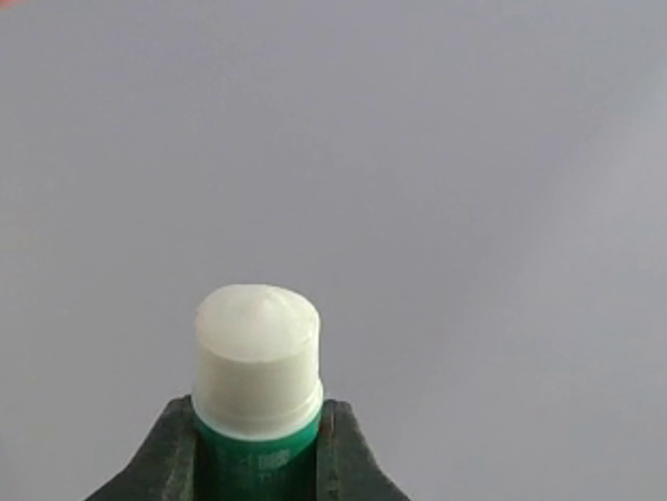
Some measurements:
Input: Find the distance between the spot at [145, 145] and the camera. [mm] Reply in plain English.
Output: I'd say 778 millimetres.
Input: What is the distance between the camera and the spot at [113, 179]? [mm] Reply in plain English.
Output: Roughly 779 millimetres from the viewpoint.
Input: Quick one: depth of the spot at [328, 351]? [mm] Reply in plain English.
Output: Looks like 745 millimetres.
Input: What depth would a depth sensor at the camera report for the spot at [141, 170]? [mm] Reply in plain English.
Output: I'd estimate 776 millimetres.
Input: Would you say the spot at [35, 115] lies more than 500 millimetres from where the camera is?
Output: yes
Input: Checking: how far is the spot at [627, 132] from my camera right now? [mm] Reply in plain English.
Output: 735 millimetres or so.
Input: Guess how far the spot at [217, 18] is from the lens. [mm] Reply in plain English.
Output: 782 millimetres.
Input: Give an estimate of the distance between the spot at [217, 18] and the spot at [145, 145]. [mm] Reply in plain English.
Output: Roughly 135 millimetres in a straight line.
